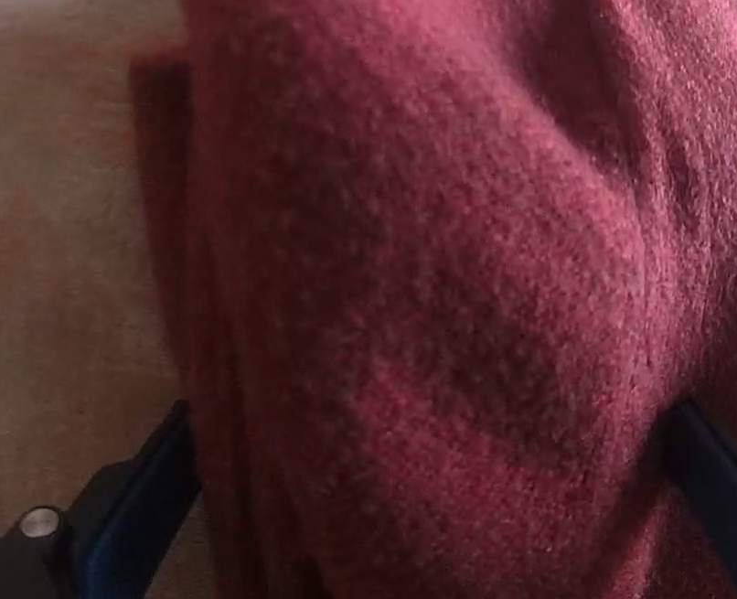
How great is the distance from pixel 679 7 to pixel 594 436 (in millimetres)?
107

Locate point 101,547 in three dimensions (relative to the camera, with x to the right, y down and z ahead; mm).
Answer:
(-40, 37, 70)

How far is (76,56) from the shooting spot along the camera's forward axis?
0.104 m

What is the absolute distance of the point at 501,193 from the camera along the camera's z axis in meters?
0.075

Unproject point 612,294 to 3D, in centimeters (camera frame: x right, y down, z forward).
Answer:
(3.7, 0.0, 8.0)

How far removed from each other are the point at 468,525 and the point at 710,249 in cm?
7.4

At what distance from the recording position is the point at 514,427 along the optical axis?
0.076m

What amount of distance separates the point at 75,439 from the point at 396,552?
0.218 feet

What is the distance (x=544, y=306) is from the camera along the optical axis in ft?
0.247

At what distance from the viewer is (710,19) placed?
4.48 inches

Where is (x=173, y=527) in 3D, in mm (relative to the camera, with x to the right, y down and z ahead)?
(-36, 41, 91)

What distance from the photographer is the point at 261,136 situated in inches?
2.72

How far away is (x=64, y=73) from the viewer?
0.103 meters

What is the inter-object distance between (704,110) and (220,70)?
9.9cm

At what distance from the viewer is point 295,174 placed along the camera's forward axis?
0.225 ft

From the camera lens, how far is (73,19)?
0.341 feet

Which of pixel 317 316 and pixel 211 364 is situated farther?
pixel 211 364

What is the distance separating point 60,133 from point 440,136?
0.267ft

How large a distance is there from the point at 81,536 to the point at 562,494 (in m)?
0.072
